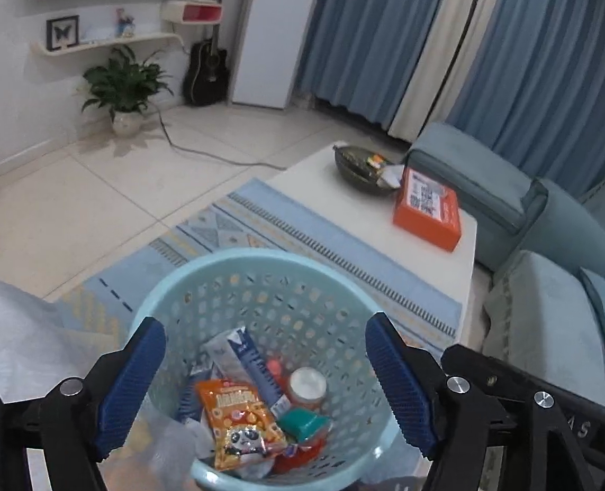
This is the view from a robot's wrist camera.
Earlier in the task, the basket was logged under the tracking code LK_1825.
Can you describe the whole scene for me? A black gripper with blue pads is positioned over a light blue plastic basket holding packaged items in what looks like a living room. Behind the basket is a table with a patterned cloth, a bowl and an orange-red box. Blue-grey sofas, blue curtains, a potted plant and a guitar are also in the room.
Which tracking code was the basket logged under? The basket was logged under the tracking code LK_1825.
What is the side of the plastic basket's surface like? Perforated with many small holes
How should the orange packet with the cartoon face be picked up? Grip it gently to avoid crushing it
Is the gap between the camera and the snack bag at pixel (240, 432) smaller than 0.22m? nope
